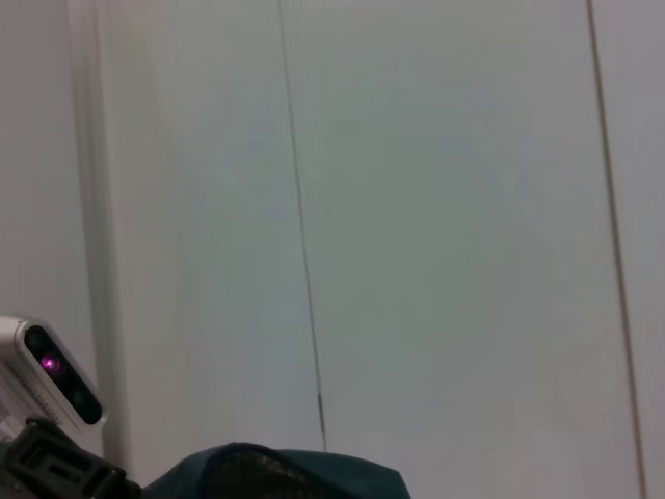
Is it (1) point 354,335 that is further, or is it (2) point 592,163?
(1) point 354,335

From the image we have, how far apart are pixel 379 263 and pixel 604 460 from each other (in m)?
0.257

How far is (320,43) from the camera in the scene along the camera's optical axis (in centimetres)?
66.2

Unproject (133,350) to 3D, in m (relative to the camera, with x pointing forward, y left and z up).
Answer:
(1.255, 0.409, -0.196)

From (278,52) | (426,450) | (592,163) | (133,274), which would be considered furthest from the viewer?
(133,274)

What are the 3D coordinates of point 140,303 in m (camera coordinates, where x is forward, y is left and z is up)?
(1.196, 0.377, -0.096)

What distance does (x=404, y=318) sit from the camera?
581 mm

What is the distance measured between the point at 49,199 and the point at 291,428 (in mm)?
895

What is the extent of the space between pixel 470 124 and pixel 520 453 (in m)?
0.261

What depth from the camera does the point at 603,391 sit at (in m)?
0.432

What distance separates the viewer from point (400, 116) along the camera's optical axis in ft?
1.865

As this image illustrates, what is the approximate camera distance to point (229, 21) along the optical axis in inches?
32.52

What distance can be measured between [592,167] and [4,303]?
1.269 m

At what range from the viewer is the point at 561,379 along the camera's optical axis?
45.6cm

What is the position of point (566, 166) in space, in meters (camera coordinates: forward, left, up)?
(0.437, -0.157, 0.059)

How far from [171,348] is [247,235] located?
353 millimetres

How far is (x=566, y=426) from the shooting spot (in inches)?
17.98

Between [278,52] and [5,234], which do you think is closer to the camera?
[278,52]

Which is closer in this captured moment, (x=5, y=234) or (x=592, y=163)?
(x=592, y=163)

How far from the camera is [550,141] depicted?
44.6cm

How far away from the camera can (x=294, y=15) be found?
27.60 inches

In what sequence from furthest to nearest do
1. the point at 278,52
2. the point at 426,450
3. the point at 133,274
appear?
the point at 133,274
the point at 278,52
the point at 426,450

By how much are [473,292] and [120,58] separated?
941mm
